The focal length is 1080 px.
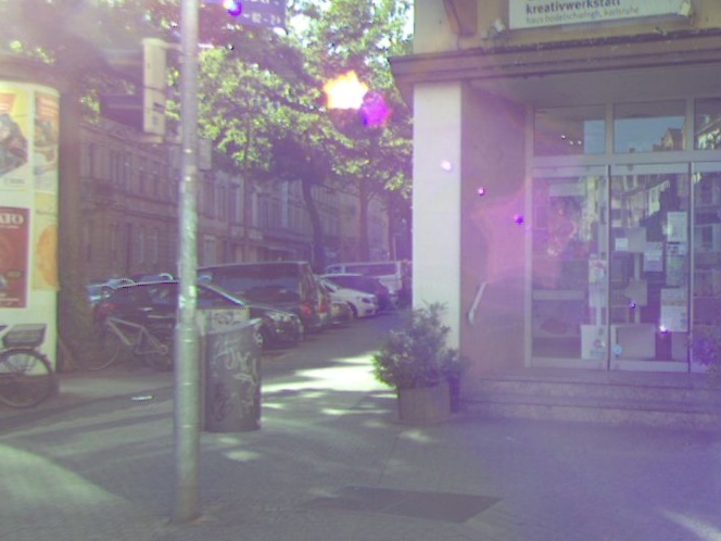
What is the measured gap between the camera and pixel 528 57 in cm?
1000

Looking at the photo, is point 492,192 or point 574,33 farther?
point 492,192

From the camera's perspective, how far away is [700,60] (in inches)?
366

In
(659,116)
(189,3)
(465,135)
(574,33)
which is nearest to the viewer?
(189,3)

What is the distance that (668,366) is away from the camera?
35.0 feet

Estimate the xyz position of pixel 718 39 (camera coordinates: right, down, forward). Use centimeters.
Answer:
(308, -193, 894)

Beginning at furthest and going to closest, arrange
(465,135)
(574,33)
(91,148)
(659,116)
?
(91,148) > (659,116) > (465,135) > (574,33)

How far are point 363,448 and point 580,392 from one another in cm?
227

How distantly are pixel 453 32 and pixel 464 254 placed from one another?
2.12 m

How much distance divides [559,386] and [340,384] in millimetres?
4084

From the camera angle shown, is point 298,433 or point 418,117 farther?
point 418,117

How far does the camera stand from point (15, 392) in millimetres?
13884

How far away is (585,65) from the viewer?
990 centimetres

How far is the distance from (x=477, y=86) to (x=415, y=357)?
2665mm

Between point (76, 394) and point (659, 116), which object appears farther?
point (76, 394)

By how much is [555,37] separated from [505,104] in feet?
4.83

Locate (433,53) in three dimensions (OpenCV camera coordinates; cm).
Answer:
(74, -203, 1055)

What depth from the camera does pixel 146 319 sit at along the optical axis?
1871cm

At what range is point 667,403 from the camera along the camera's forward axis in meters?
9.39

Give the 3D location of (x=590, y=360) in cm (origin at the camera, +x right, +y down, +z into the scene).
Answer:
(244, 92, 1125)

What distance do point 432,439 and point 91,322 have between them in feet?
41.7

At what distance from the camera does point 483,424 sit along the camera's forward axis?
31.8 ft

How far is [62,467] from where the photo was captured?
29.6 feet
